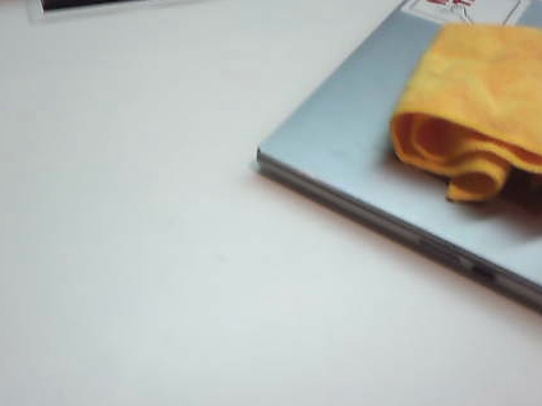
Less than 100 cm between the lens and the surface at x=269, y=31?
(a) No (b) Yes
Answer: b
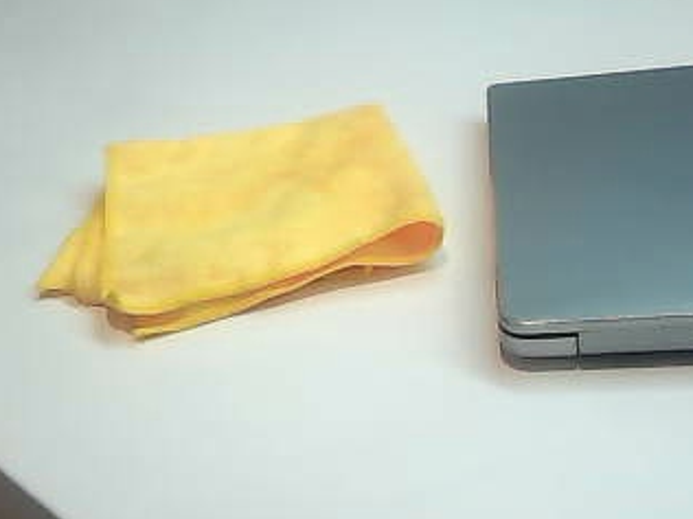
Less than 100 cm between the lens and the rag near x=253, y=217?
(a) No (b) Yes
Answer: b
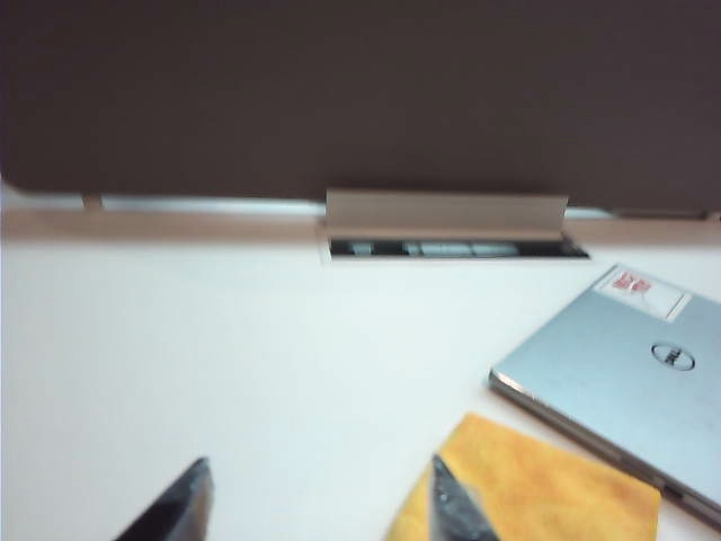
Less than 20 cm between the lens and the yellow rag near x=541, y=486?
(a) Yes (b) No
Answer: b
